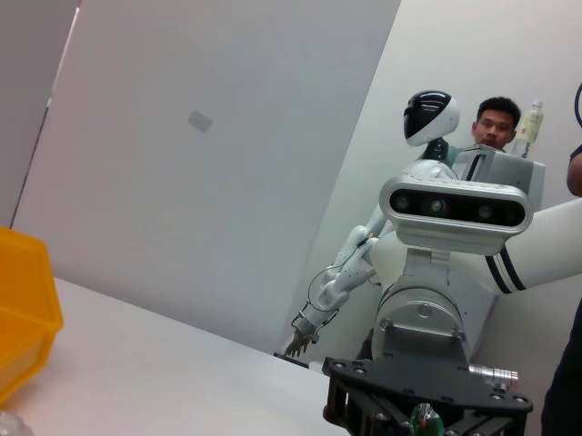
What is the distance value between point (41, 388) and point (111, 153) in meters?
0.370

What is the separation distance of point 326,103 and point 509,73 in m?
1.960

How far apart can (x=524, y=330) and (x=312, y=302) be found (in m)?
1.126

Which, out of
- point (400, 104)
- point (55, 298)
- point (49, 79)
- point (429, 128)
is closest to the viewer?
point (55, 298)

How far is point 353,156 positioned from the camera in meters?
2.445

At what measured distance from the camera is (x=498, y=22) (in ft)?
7.866

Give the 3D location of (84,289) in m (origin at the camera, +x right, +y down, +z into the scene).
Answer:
(-0.268, 0.092, 0.744)

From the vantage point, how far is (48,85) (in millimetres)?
732

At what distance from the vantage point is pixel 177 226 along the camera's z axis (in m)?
0.770

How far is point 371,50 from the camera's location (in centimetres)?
74.7

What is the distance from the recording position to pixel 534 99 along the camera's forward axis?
2430 millimetres

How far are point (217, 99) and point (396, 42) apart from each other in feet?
6.076

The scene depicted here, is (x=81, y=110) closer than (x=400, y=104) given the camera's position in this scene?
Yes

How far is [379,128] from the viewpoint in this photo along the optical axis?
7.969 feet

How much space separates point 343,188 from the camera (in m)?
2.461

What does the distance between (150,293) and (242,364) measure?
188mm

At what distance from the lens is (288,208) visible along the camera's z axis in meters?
0.769

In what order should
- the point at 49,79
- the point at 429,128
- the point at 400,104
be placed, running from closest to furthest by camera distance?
1. the point at 49,79
2. the point at 429,128
3. the point at 400,104

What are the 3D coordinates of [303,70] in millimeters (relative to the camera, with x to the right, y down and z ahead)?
(25, -203, 747)

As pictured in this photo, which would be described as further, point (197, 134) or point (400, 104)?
point (400, 104)

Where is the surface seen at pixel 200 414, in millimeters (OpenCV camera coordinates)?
(-78, 182, 520)

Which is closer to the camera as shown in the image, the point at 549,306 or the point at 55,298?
the point at 55,298

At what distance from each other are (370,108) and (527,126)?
26.18 inches
